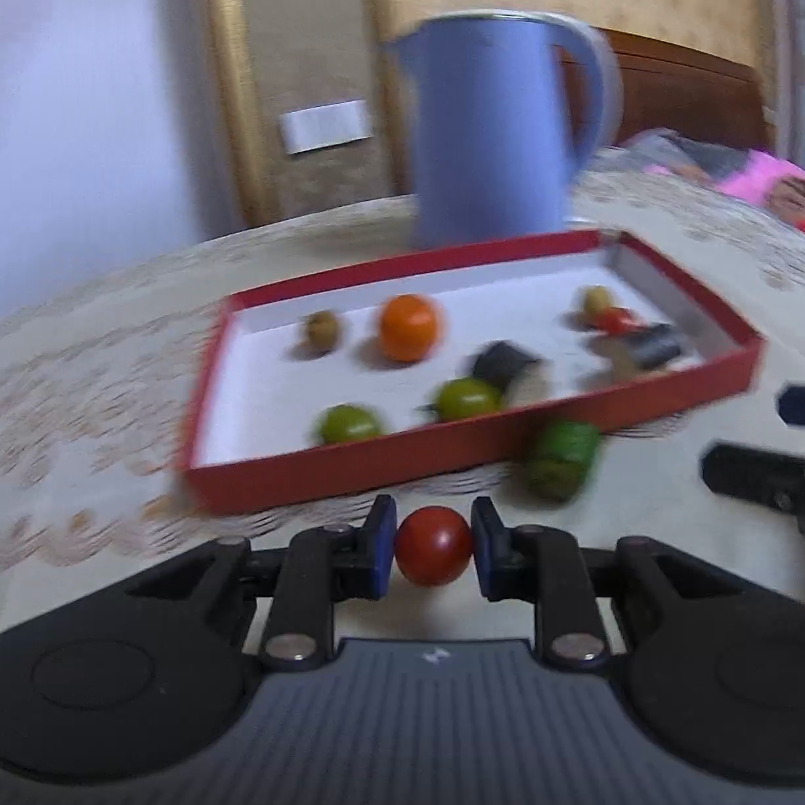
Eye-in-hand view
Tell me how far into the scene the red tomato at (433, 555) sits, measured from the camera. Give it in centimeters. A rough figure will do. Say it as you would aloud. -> Twelve centimetres
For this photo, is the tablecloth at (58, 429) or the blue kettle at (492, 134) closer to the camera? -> The tablecloth
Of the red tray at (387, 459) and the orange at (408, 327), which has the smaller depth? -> The red tray
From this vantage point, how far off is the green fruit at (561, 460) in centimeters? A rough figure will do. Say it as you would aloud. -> Nineteen centimetres
